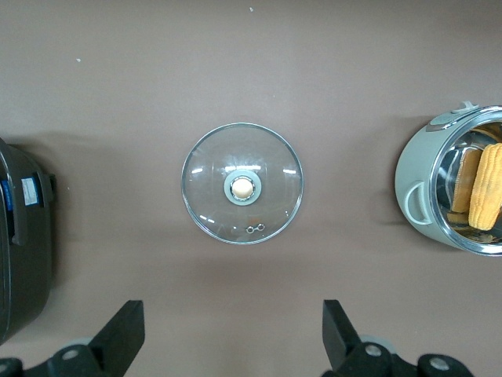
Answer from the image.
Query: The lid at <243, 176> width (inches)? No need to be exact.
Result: Just about 9 in.
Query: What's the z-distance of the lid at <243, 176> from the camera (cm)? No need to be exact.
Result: Roughly 56 cm.
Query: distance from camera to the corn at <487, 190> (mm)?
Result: 496 mm from the camera.
